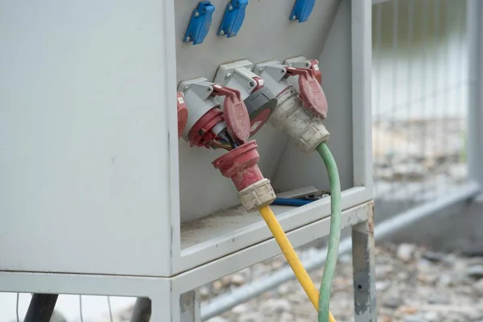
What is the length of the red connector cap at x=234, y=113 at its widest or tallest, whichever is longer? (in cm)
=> 8.9 centimeters
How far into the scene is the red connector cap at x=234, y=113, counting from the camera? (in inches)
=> 68.6 inches
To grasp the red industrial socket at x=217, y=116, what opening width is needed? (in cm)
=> 10.1 centimeters
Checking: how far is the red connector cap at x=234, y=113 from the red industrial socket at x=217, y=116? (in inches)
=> 1.5 inches
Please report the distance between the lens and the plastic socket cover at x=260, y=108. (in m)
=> 1.819 meters
